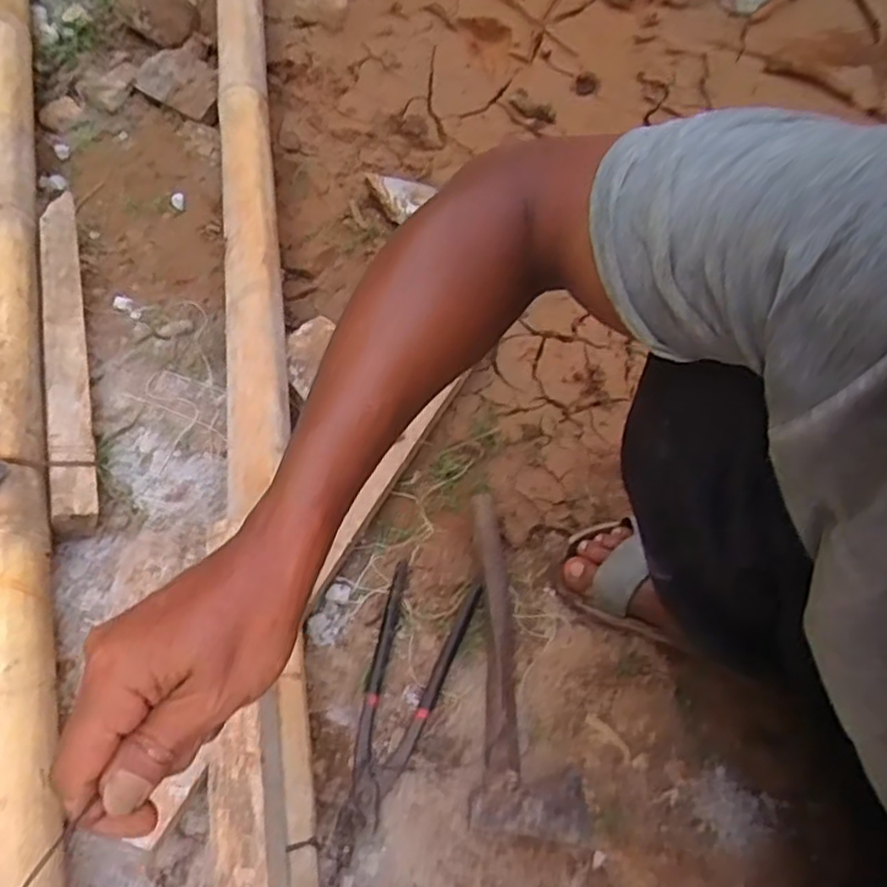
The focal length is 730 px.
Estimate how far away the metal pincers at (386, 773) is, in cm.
61.5
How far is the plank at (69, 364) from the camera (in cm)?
70.8
